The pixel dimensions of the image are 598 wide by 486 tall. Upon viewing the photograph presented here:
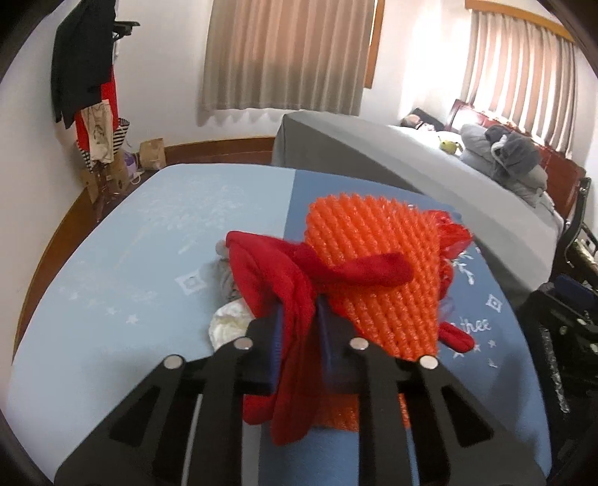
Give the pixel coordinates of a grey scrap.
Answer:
(226, 284)

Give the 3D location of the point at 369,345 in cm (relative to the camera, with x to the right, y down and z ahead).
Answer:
(2.5, 3.6, 7.5)

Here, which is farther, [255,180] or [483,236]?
[483,236]

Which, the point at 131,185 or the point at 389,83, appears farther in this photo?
the point at 389,83

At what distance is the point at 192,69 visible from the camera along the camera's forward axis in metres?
1.257

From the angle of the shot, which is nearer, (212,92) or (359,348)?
(359,348)

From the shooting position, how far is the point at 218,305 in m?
0.177

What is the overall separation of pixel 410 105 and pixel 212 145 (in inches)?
96.04

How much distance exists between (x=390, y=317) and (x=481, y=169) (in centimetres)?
166.6

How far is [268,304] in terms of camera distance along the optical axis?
109 millimetres

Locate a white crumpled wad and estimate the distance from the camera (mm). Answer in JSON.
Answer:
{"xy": [228, 323], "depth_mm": 133}

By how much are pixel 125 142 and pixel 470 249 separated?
2.244 m

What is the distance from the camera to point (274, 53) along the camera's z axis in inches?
54.98

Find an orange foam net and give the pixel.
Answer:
[386, 227]

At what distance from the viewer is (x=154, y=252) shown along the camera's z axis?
0.697 feet

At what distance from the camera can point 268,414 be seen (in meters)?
0.095

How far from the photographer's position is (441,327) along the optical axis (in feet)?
0.564

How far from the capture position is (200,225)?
0.256 m

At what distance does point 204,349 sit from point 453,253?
0.212 m

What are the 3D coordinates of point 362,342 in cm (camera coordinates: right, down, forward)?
(2.2, 3.6, 7.7)

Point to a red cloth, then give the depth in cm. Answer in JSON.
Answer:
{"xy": [277, 284], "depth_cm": 11.1}
